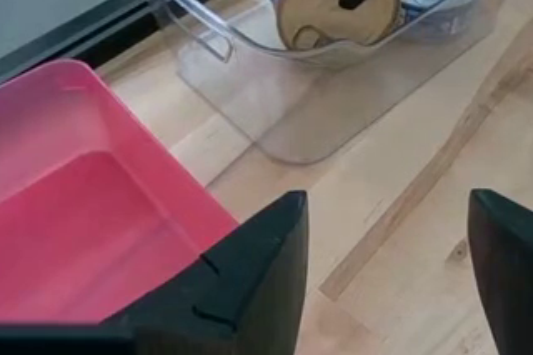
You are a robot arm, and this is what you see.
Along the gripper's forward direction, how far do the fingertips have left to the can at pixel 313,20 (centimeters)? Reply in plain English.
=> The forward distance from the fingertips along the gripper's axis to the can at pixel 313,20 is 25.1 cm.
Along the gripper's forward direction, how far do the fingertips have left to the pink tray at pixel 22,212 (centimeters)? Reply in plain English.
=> The forward distance from the fingertips along the gripper's axis to the pink tray at pixel 22,212 is 17.3 cm.
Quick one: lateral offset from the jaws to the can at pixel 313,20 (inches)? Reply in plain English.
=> The off-center distance of the can at pixel 313,20 from the gripper centerline is 1.2 in left.
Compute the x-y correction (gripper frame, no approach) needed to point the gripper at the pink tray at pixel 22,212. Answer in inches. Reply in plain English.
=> Aligning the claw with the pink tray at pixel 22,212 in gripper coordinates takes 7.7 in left and 4.0 in down.
